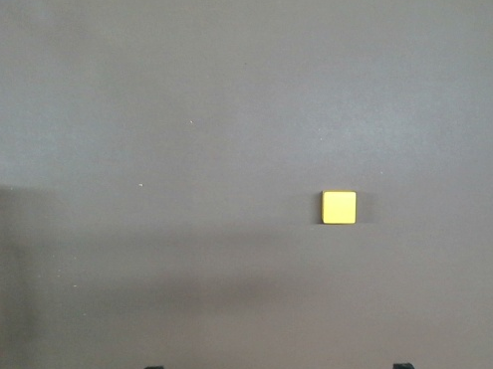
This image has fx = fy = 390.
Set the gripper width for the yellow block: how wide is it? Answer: About 0.056 m.
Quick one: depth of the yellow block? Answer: 0.638 m from the camera.
